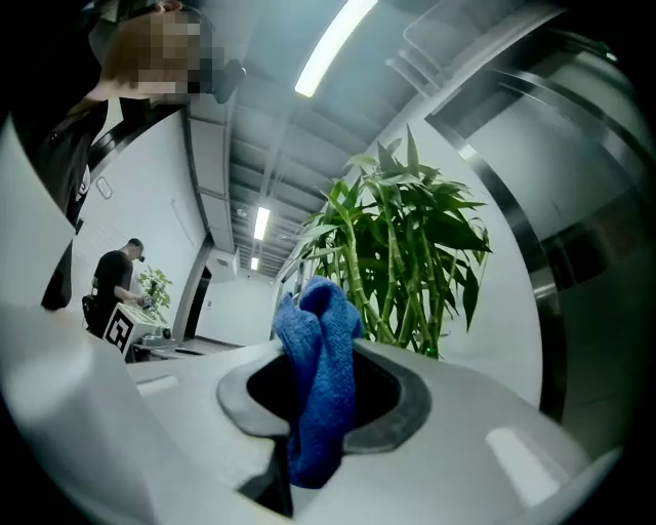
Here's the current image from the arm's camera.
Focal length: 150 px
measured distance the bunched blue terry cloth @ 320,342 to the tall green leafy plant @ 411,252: 31.0 cm.
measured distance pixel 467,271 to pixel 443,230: 16.4 cm.
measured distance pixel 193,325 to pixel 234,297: 186.0 cm.
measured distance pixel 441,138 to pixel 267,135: 208.6 cm.
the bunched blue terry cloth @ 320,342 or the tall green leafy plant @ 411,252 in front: The bunched blue terry cloth.
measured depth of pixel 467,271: 36.5 cm.
